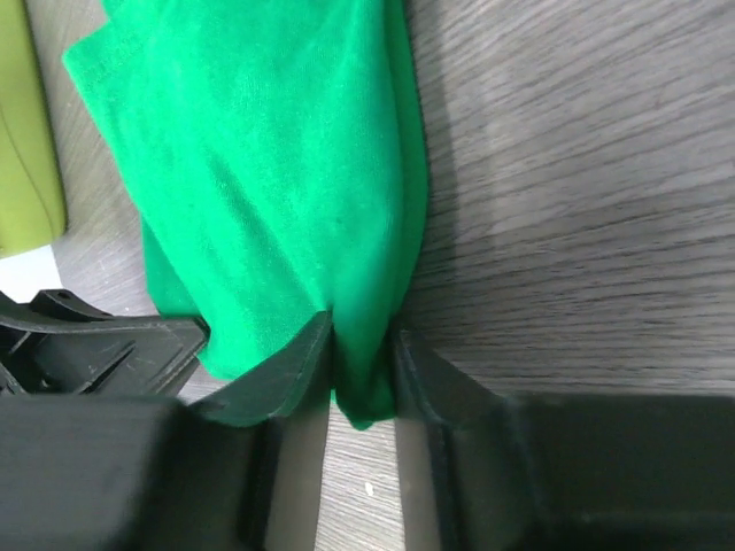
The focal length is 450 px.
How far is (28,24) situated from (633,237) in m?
0.56

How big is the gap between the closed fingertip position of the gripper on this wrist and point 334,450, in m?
0.08

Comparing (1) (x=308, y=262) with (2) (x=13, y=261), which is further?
(2) (x=13, y=261)

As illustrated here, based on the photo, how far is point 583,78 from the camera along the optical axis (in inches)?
3.80

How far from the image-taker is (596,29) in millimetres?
93

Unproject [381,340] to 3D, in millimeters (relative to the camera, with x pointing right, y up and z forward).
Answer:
(4, -20, 137)

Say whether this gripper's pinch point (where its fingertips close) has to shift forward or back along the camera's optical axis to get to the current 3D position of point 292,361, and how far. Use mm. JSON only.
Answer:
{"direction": "back", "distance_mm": 48}

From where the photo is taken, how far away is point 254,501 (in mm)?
60

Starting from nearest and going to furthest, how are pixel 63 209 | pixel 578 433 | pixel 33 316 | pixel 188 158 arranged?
pixel 578 433 → pixel 188 158 → pixel 33 316 → pixel 63 209

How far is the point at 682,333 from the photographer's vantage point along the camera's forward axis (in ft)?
0.30

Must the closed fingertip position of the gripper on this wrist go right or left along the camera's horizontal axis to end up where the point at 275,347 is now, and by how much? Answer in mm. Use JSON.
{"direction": "left", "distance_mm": 35}

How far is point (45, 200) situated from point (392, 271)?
479 millimetres

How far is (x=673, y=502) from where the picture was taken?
3.0 centimetres

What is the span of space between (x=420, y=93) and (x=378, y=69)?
0.047ft

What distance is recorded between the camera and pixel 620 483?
0.03m

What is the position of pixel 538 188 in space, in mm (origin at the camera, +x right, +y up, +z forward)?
(41, 21, 109)

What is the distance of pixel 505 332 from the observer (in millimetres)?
123

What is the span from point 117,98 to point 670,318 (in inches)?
9.70

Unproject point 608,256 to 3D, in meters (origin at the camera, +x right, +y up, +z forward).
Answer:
(0.054, 0.004, 0.100)

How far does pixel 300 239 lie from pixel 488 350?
72 millimetres

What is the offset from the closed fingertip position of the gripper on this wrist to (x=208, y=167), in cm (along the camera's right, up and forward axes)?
(-6.3, 6.2, 3.3)

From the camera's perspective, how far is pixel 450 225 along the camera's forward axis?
12.9cm

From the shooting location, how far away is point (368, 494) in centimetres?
18.5

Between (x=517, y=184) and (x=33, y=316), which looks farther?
(x=33, y=316)

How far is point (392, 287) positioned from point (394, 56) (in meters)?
0.07

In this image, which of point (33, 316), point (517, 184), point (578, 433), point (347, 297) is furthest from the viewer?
point (33, 316)

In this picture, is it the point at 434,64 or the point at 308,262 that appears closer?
the point at 434,64
